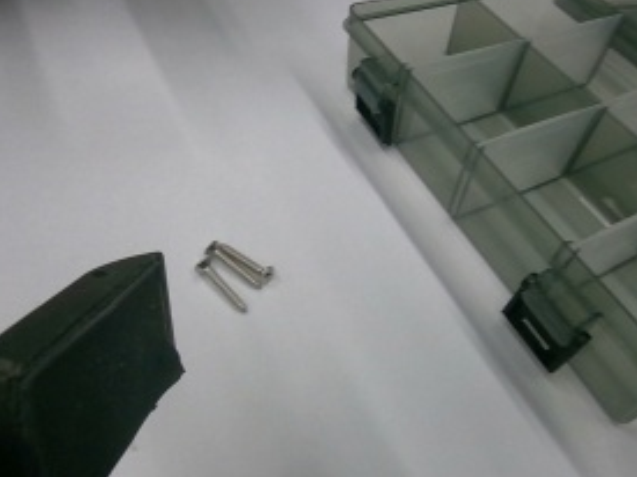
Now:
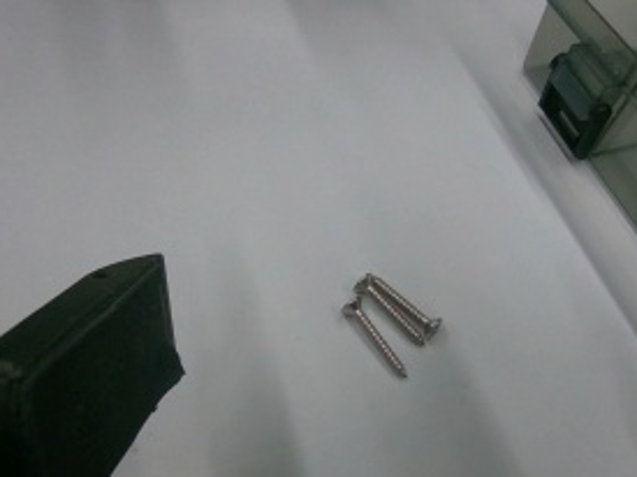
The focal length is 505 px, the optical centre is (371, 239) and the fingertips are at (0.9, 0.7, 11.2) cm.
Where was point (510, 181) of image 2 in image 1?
[334, 167]
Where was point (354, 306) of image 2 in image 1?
[205, 264]
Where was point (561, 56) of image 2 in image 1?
[357, 69]
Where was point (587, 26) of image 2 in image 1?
[370, 46]
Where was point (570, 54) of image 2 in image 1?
[362, 67]
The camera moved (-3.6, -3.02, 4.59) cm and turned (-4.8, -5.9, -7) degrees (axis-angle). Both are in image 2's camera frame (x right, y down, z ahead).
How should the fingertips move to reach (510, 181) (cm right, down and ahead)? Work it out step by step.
In image 1: (334, 167)
Lens distortion: small
Without the rotation = (334, 167) rotated by (4.8, 5.9, 7) degrees = (398, 123)
Shift in x = 398 - 510 = -112 px
Pixels from centre = 398 - 371 = 27 px
Depth = (focal length · move right - pixels from centre · move ahead) / shift = (505 · (-3.6) - 27 · 4.59) / (-112) = (-1818 - 123.93) / (-112) = -1941.93 / (-112) = 17.3 cm
Right of the camera = (x - centre x) · depth / focal length = (510 - 371) · 17.3 / 505 = 4.8 cm
Down from the camera = (y - centre y) · depth / focal length = (181 - 239) · 17.3 / 505 = -2.0 cm
From the fingertips = (right, down, depth) - fingertips = (4.8, -2.0, 17.3) - (0.9, 0.7, 11.2) = (3.9, -2.7, 6.1) cm
Would the fingertips close on that exact spot? no
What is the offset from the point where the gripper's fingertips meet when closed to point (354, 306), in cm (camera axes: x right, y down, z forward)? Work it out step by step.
In image 1: (205, 264)
Lens distortion: small
Without the rotation = (205, 264) rotated by (4.8, 5.9, 7) degrees = (262, 205)
Shift in y = 205 - 306 = -101 px
Pixels from centre = 205 - 239 = -34 px
Depth = (focal length · move down - pixels from centre · move ahead) / shift = (505 · (-3.02) - (-34) · 4.59) / (-101) = (-1525.1 - (-156.06)) / (-101) = -1369.04 / (-101) = 13.6 cm
Right of the camera = (x - centre x) · depth / focal length = (354 - 371) · 13.6 / 505 = -0.5 cm
Down from the camera = (y - centre y) · depth / focal length = (306 - 239) · 13.6 / 505 = 1.8 cm
From the fingertips = (right, down, depth) - fingertips = (-0.5, 1.8, 13.6) - (0.9, 0.7, 11.2) = (-1.4, 1.1, 2.4) cm
Would the fingertips close on that exact spot? no
